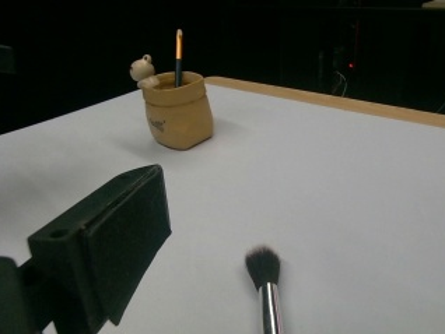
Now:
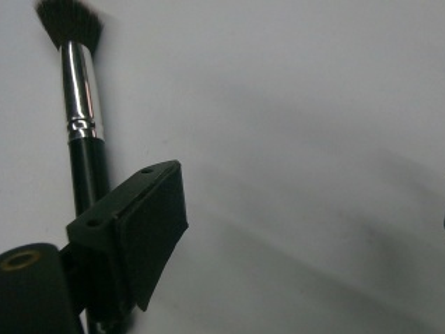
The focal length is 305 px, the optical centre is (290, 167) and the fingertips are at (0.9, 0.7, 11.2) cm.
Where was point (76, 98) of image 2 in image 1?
[272, 329]
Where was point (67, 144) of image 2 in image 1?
out of view
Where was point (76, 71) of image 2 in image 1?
[272, 308]
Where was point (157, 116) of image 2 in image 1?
out of view
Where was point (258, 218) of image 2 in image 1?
out of view
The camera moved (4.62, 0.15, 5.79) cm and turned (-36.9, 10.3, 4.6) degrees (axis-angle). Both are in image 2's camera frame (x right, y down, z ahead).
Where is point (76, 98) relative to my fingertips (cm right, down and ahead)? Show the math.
In image 1: (272, 329)
Lens distortion: small
Without the rotation = (272, 329) rotated by (36.9, -10.3, -4.6) degrees = (223, 123)
Disparity in x = 223 − 76 = 147 px
Pixels from centre = 223 − 290 = -67 px
Depth = (focal length × move right − pixels from centre × move ahead) ÷ disparity = (305 × 4.62 − (-67) × 5.79) ÷ 147 = (1409.1 − (-387.93)) ÷ 147 = 1797.03 ÷ 147 = 12.2 cm
Right of the camera = (x − centre x) × depth ÷ focal length = (76 − 290) × 12.2 ÷ 305 = -8.6 cm
Down from the camera = (y − centre y) × depth ÷ focal length = (98 − 167) × 12.2 ÷ 305 = -2.8 cm
Offset = (right, down, depth) − fingertips = (-8.6, -2.8, 12.2) − (0.9, 0.7, 11.2) = (-9.5, -3.5, 1.0) cm
Would closing now pinch that exact spot? no
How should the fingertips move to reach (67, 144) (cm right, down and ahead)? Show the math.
In image 1: out of view, so can't triangulate
Depth by eye ≈ 11.7 cm
Right of the camera = (x − centre x) × depth ÷ focal length = (67 − 290) × 11.7 ÷ 305 = -8.6 cm
Down from the camera = (y − centre y) × depth ÷ focal length = (144 − 167) × 11.7 ÷ 305 = -0.9 cm
Offset = (right, down, depth) − fingertips = (-8.6, -0.9, 11.7) − (0.9, 0.7, 11.2) = (-9.5, -1.6, 0.5) cm
Would closing now pinch that exact spot? no
